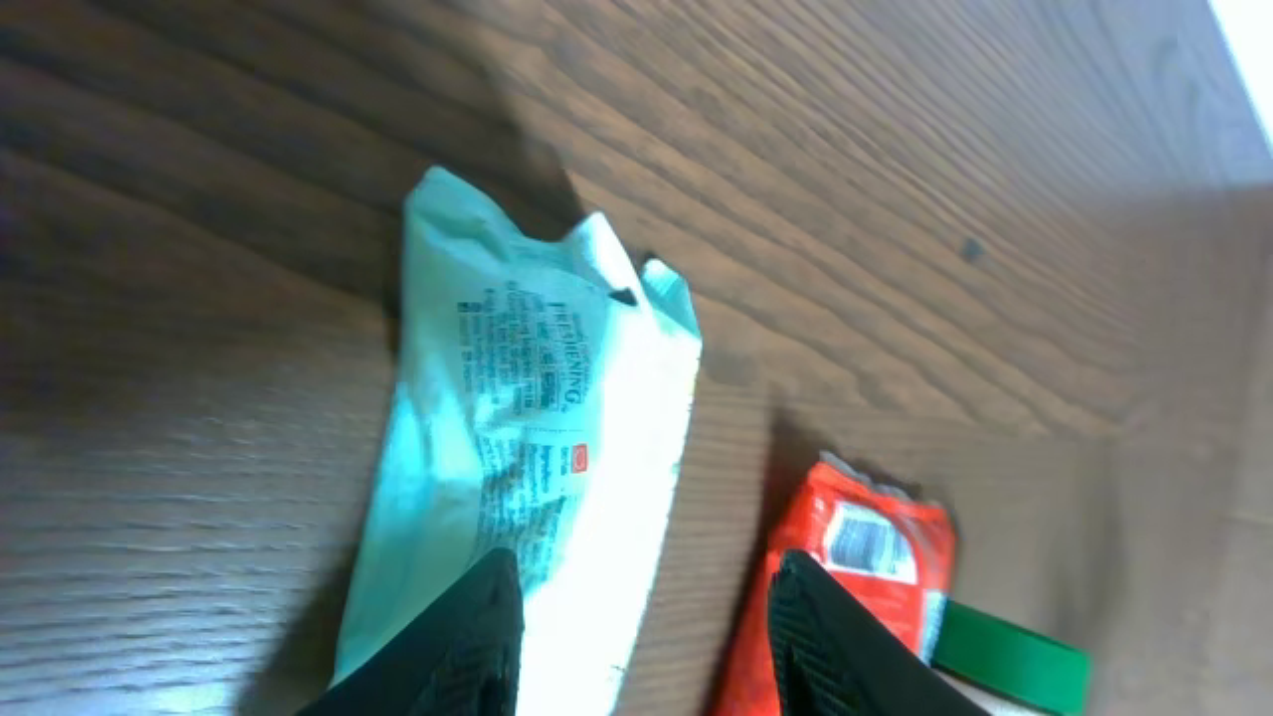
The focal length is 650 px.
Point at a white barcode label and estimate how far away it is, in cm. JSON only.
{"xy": [868, 547], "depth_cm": 21.0}
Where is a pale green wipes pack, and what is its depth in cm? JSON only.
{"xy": [549, 339], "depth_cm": 11.8}
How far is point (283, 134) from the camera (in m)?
0.118
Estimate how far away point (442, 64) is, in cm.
13.5
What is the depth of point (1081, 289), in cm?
38.4
